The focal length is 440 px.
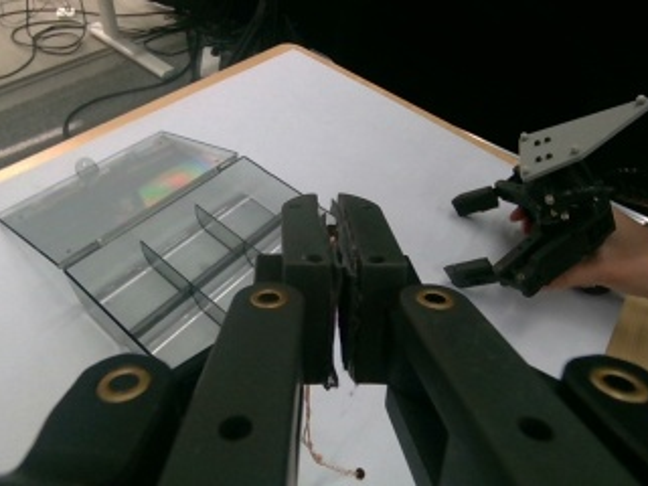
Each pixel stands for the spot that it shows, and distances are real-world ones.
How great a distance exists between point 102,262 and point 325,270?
294 millimetres

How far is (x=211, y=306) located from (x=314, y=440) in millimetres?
120

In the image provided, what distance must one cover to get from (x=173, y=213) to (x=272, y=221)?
0.090 m

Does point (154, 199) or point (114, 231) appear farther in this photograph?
point (154, 199)

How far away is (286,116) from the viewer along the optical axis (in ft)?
1.741

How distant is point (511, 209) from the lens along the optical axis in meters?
0.478

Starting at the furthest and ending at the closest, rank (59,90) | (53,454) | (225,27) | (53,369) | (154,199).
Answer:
(225,27) > (59,90) > (154,199) > (53,369) > (53,454)

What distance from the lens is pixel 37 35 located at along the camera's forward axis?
174.9 cm

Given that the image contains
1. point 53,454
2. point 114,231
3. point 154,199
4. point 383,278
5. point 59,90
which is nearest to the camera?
point 53,454

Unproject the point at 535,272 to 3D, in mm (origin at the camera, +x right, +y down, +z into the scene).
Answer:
(159, 22, 341)

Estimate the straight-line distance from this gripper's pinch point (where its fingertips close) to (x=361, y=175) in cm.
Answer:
37.9

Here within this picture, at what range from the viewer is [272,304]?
0.075m

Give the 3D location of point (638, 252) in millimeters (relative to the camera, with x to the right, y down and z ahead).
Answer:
(242, 7, 351)

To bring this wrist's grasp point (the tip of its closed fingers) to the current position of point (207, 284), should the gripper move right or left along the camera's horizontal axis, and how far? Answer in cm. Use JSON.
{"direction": "left", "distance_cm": 9.3}

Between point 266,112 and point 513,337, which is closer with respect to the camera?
point 513,337

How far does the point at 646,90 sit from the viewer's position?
1194 mm

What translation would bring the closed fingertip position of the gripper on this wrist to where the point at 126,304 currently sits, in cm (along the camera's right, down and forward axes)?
(-15.1, 5.3, 22.4)

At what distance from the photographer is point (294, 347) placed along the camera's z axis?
2.55 inches

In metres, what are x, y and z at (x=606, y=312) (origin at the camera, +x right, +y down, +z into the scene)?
(0.254, 0.063, 0.409)

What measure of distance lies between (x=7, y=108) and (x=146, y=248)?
1505 mm

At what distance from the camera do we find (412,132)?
1.781 feet

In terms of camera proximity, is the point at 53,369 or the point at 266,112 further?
the point at 266,112

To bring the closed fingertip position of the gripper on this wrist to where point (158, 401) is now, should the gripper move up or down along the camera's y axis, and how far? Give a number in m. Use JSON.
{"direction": "down", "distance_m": 0.025}

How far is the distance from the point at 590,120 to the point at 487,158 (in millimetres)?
209

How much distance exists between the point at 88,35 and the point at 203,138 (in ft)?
5.809

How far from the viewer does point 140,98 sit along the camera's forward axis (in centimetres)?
158.0

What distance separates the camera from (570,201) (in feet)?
1.048
